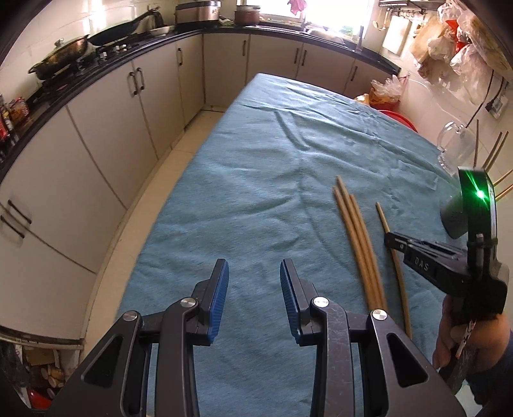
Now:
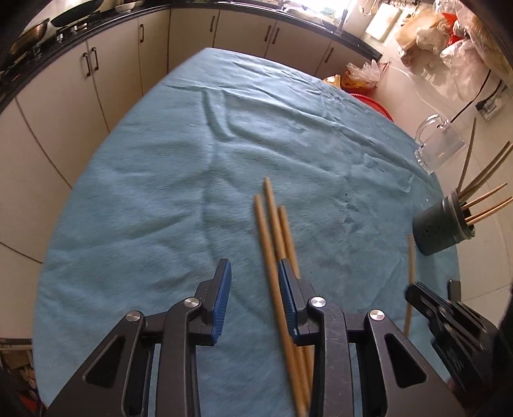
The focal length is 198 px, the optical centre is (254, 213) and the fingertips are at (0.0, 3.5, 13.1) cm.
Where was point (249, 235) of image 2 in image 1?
[334, 213]
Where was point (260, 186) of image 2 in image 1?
[334, 181]
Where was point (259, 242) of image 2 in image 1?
[341, 217]
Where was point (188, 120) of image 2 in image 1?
[271, 133]
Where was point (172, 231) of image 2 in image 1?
[281, 209]
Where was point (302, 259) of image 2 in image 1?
[369, 230]
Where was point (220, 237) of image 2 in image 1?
[315, 213]
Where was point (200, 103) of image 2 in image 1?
[276, 120]
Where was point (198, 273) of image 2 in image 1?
[305, 237]
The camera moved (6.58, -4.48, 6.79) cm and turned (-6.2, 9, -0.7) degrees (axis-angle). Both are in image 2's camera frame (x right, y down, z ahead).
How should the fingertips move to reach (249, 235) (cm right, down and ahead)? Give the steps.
Match in image 1: (334, 213)
Lens distortion: too large to triangulate
Depth ≈ 17.4 cm
Right of the camera = (x − centre x) × depth / focal length = (249 − 254) × 17.4 / 198 = -0.4 cm
Down from the camera = (y − centre y) × depth / focal length = (235 − 213) × 17.4 / 198 = 1.9 cm
From the fingertips = (right, down, depth) − fingertips = (-0.4, 1.9, 17.4) − (0.0, 3.5, 13.1) = (-0.4, -1.6, 4.3) cm
Is that point where the fingertips would close? no
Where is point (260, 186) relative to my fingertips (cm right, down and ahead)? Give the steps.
Match in image 1: (334, 181)
Lens distortion: too large to triangulate
Depth ≈ 20.0 cm
Right of the camera = (x − centre x) × depth / focal length = (260 − 254) × 20.0 / 198 = 0.6 cm
Down from the camera = (y − centre y) × depth / focal length = (186 − 213) × 20.0 / 198 = -2.7 cm
From the fingertips = (right, down, depth) − fingertips = (0.6, -2.7, 20.0) − (0.0, 3.5, 13.1) = (0.6, -6.2, 6.9) cm
Is that point where the fingertips would close? no
